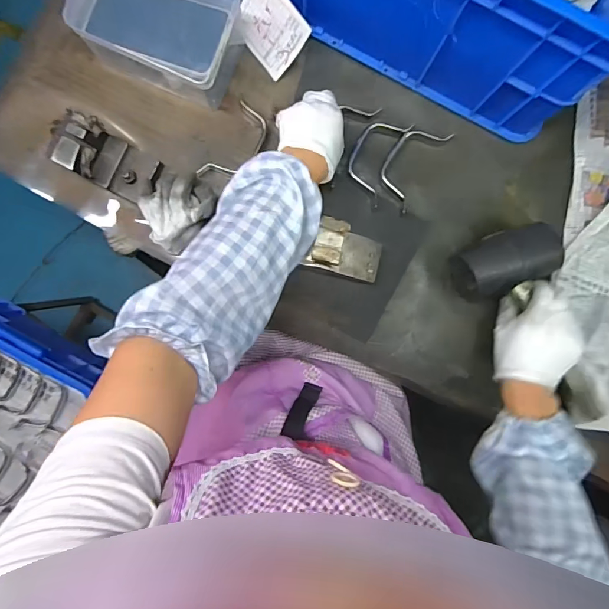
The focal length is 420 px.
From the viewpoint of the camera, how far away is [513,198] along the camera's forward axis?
1.851 ft

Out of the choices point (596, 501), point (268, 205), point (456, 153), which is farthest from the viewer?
point (596, 501)

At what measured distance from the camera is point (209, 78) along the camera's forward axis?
476 millimetres

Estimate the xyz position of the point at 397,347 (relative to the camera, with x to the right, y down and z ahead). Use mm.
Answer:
(124, 58, 556)

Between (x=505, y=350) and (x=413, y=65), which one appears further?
(x=413, y=65)

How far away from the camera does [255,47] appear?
0.544 metres

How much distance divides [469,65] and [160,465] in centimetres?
56.0

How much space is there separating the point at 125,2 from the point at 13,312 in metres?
0.623

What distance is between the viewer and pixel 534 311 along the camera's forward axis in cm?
46.4

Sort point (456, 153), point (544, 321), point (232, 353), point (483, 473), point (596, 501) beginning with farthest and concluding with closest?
1. point (596, 501)
2. point (456, 153)
3. point (483, 473)
4. point (544, 321)
5. point (232, 353)

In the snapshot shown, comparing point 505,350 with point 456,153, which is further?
point 456,153

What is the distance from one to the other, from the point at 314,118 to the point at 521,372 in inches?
14.34

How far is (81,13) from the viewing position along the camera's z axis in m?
0.485

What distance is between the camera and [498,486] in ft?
1.596

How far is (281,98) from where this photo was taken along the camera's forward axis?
0.547 m

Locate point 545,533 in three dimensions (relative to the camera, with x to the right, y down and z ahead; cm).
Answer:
(24.1, 22.9, 41.5)

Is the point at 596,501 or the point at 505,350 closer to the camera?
the point at 505,350

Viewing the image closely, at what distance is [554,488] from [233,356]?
347 mm

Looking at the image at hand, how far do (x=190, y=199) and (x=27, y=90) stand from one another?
27.2 centimetres

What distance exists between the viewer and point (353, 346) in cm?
55.2

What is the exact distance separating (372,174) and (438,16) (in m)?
0.195

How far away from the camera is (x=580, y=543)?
15.73 inches

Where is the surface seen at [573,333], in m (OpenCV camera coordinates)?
(0.294, 0.032, 0.453)
